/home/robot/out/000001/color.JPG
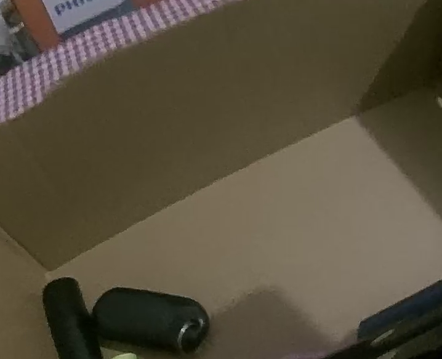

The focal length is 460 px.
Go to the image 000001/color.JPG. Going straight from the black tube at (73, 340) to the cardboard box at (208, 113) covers 13.4 centimetres.
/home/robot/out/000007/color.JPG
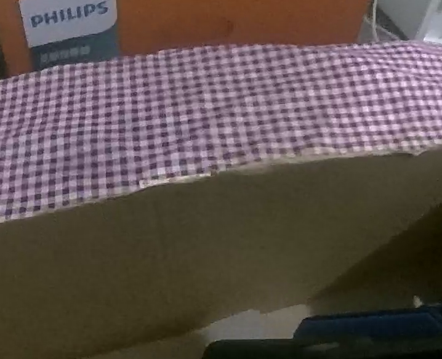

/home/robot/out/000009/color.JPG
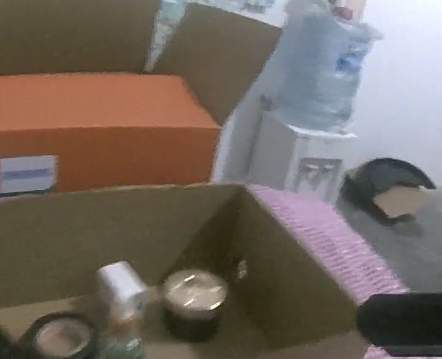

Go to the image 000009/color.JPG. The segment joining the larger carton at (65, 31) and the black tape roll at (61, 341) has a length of 82.4 centimetres.
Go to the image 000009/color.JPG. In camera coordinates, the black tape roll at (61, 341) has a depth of 35.3 centimetres.
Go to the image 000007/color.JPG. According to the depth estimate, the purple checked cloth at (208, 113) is 30.9 centimetres from the camera.
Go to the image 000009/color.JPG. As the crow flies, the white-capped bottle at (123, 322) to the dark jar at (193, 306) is 9.5 centimetres.
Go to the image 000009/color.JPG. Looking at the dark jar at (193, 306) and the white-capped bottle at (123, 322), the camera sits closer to the white-capped bottle.
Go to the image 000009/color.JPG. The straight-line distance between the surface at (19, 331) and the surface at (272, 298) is 23.0 centimetres.
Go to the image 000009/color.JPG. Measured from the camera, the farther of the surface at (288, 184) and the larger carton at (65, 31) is the surface at (288, 184).
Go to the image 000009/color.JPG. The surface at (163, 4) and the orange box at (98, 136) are 81.3 centimetres apart.
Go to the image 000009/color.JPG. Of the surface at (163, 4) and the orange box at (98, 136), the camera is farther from the surface at (163, 4).
